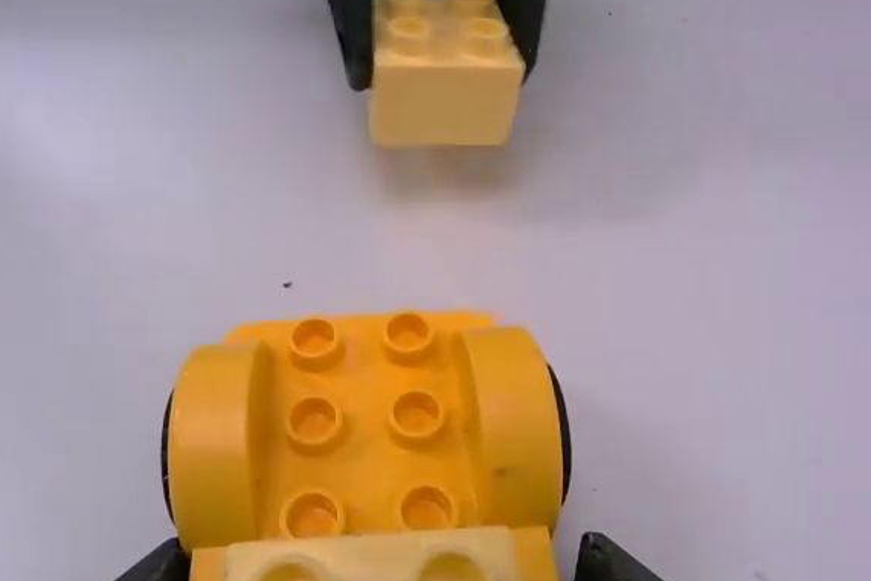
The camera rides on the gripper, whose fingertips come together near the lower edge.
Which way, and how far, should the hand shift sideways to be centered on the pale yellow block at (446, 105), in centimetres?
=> Right 1.3 centimetres.
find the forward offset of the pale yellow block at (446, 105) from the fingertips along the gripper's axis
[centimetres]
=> 7.3 centimetres.
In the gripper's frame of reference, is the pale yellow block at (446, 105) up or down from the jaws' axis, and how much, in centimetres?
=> Up 6.4 centimetres.
